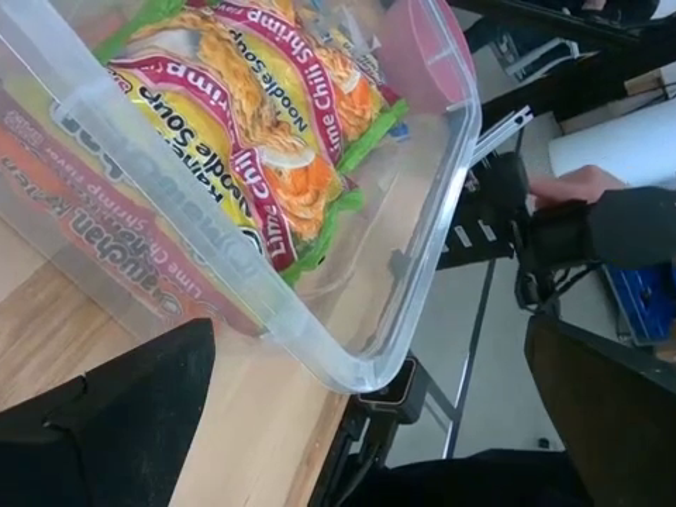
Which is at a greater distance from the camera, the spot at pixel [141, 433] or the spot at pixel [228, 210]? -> the spot at pixel [228, 210]
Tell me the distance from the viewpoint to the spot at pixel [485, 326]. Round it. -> roughly 104 in
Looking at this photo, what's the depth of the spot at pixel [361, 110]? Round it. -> roughly 12 in
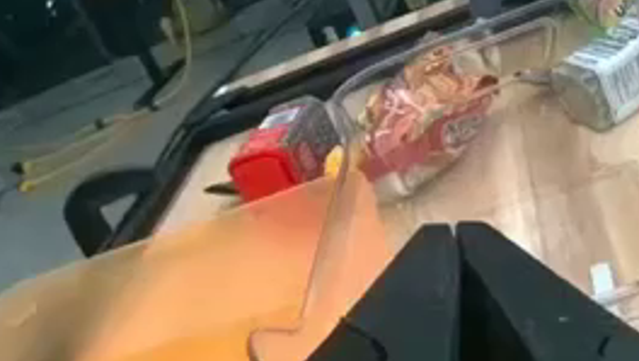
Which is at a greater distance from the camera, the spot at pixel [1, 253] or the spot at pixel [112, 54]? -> the spot at pixel [112, 54]
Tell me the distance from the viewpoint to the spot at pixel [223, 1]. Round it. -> roughly 187 in
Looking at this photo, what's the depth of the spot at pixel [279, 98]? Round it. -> roughly 32 in
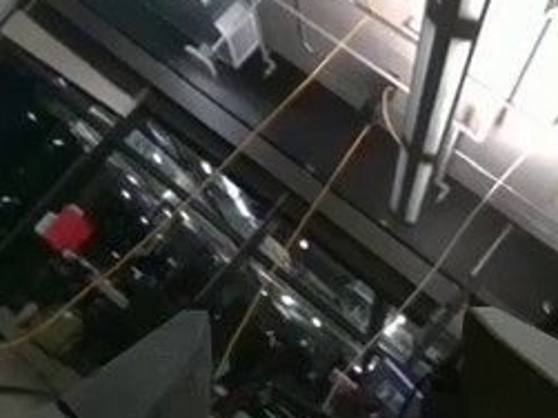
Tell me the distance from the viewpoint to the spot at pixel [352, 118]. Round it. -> roughly 203 in
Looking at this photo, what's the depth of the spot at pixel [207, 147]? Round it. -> roughly 203 in
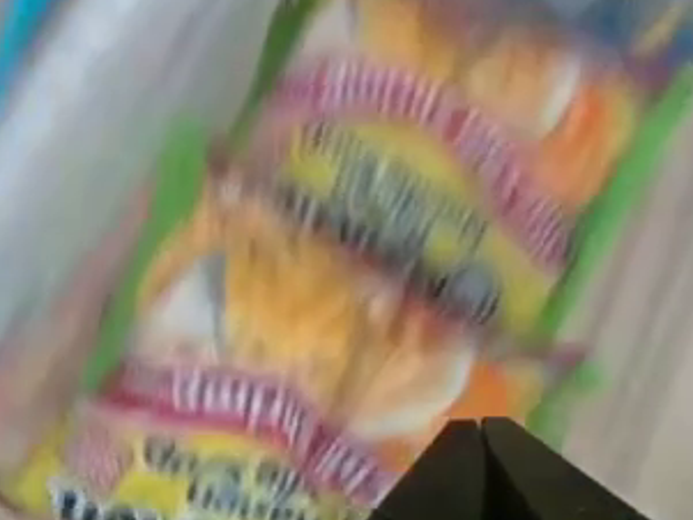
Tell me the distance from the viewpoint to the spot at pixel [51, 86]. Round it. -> roughly 12 in
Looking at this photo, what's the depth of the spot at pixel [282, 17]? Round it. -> roughly 10 in
